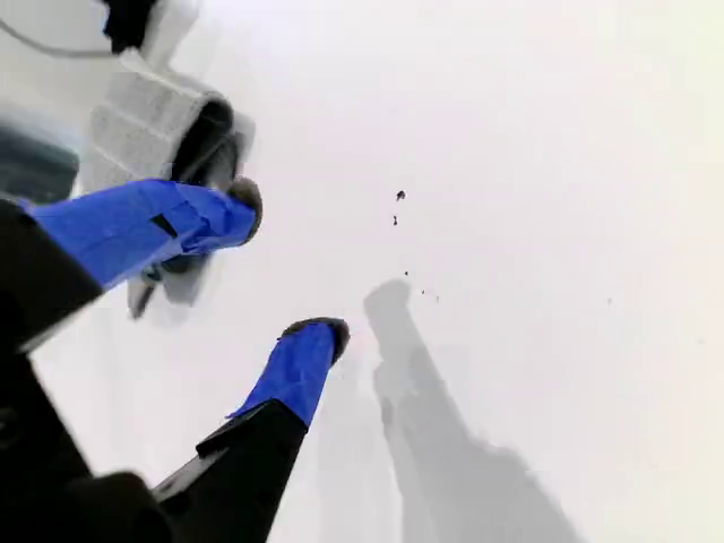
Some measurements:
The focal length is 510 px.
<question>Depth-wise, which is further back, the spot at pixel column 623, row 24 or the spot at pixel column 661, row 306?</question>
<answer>The spot at pixel column 623, row 24.</answer>
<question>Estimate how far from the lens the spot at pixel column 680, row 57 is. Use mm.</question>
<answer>114 millimetres.</answer>
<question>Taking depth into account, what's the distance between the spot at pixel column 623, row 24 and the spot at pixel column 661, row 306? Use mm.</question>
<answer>72 millimetres.</answer>
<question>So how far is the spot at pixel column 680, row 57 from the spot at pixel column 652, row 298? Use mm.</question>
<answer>56 millimetres.</answer>
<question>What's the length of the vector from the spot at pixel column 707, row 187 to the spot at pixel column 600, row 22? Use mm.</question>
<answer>55 millimetres.</answer>
